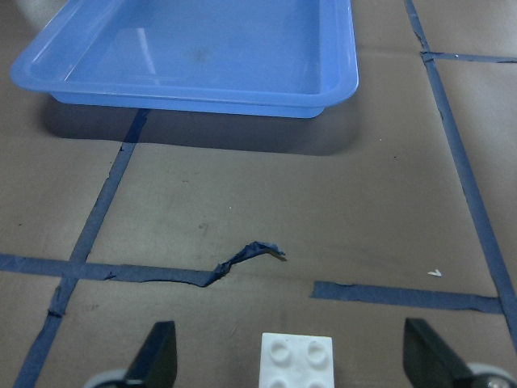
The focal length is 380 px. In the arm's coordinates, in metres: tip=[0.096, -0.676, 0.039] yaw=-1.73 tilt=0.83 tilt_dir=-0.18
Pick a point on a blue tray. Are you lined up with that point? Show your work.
Blue tray: pixel (245, 56)
Going straight down, the gripper lands at: (286, 338)
Offset right in the picture ≈ -0.022 m
Offset up in the picture ≈ 0.259 m
Picture right, in the arm's axes = (cos(yaw), sin(yaw)) = (cos(-1.73), sin(-1.73)) = (-0.159, -0.987)
Picture up, in the arm's axes = (-sin(yaw), cos(yaw)) = (0.987, -0.159)
Move = offset right × picture right + offset up × picture up = -0.022 × (-0.159, -0.987) + 0.259 × (0.987, -0.159) = (0.259, -0.019) m
Goal = tip + move = (0.096, -0.676) + (0.259, -0.019) = (0.355, -0.695) m
Distance to move = √(0.259² + (-0.019)²) = 0.260 m
Lined up (within 0.02 m)? 0.260 ≥ 0.02, so no
